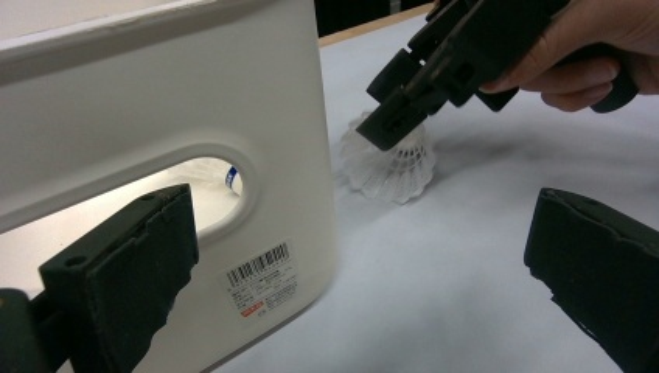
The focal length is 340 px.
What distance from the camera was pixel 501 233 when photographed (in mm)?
202

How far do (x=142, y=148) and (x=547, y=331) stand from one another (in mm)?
183

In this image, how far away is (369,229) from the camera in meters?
0.217

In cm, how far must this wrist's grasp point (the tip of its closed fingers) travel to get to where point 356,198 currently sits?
12.7

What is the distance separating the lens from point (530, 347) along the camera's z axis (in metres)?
0.152

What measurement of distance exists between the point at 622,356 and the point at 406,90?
0.135m

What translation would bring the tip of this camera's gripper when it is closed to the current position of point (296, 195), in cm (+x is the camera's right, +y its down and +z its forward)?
(-2.2, -0.4, 1.1)

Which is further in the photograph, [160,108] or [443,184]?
[443,184]

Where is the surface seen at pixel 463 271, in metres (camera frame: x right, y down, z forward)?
(0.074, 0.047, 0.186)

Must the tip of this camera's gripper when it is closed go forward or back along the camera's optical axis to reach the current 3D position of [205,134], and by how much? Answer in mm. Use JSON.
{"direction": "back", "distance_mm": 22}

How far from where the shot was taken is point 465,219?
0.213 meters

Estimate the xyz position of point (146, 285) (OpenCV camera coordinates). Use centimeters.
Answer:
(-3.7, 2.0, 6.8)

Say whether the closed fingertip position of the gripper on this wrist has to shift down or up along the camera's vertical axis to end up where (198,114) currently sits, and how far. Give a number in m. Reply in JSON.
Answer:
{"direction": "up", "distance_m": 0.026}

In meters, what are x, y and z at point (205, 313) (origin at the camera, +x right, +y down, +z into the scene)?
(-0.047, 0.048, 0.127)

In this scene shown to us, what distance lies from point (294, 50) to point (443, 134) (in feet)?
0.720

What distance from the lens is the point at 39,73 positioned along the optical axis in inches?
2.58

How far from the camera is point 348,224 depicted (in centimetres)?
22.2

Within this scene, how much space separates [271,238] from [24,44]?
0.284ft

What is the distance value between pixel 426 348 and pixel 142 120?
0.489 feet

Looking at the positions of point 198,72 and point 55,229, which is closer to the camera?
point 198,72

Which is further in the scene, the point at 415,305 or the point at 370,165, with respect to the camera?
the point at 370,165

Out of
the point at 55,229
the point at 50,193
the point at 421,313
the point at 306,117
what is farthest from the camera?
the point at 55,229

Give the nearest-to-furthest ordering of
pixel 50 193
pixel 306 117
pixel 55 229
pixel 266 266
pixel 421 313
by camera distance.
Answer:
pixel 50 193 → pixel 306 117 → pixel 266 266 → pixel 421 313 → pixel 55 229

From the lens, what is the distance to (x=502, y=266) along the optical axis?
0.185m

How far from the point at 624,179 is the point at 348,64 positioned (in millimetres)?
307

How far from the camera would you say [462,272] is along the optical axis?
18.5 cm

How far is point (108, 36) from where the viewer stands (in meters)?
0.068
